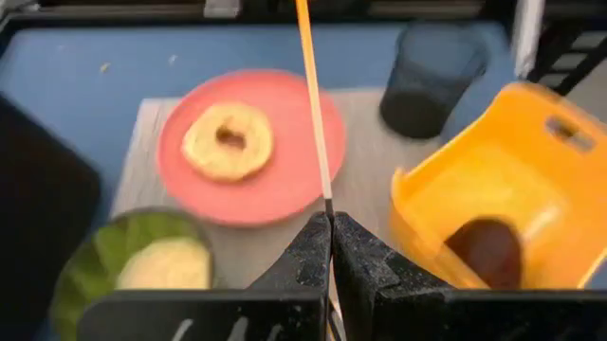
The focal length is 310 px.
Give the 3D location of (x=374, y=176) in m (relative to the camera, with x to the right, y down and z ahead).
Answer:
(0.076, 0.004, 0.341)

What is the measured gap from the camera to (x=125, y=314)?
1.39 inches

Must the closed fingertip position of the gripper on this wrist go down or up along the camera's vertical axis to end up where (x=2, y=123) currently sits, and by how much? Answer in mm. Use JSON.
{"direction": "up", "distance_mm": 52}

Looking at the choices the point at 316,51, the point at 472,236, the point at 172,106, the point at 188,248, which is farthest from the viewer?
the point at 316,51

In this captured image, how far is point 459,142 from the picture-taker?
31.2 centimetres

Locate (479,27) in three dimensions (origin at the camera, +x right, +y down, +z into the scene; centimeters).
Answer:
(27.2, -22.8, 47.7)

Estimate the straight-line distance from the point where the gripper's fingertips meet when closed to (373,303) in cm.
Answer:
4.9

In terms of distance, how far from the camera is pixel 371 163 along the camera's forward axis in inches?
13.76

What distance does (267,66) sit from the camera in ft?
1.404

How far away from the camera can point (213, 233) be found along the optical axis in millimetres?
307

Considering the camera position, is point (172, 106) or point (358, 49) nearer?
point (172, 106)

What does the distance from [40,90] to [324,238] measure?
1.625 ft

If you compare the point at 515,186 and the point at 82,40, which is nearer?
the point at 515,186

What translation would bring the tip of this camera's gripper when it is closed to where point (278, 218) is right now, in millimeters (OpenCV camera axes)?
(-36, 24, 181)

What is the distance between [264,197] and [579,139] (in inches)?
12.62

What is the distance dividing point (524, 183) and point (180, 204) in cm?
37.1

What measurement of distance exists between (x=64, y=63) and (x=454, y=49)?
510 mm

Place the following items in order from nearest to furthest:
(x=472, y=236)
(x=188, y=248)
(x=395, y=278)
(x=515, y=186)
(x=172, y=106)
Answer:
(x=395, y=278) → (x=188, y=248) → (x=472, y=236) → (x=515, y=186) → (x=172, y=106)

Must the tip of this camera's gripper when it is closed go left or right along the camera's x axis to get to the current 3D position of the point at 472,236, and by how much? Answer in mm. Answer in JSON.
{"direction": "right", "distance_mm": 129}

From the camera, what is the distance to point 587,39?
0.506 m

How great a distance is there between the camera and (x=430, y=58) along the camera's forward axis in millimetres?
340

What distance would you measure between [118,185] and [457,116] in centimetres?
41.1

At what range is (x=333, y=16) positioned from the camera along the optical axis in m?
0.473

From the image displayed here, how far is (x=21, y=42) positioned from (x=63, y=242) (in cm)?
37.7

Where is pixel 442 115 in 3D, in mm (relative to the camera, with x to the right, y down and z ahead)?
(151, -64, 339)

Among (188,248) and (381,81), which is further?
(381,81)

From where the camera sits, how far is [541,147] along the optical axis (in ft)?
1.036
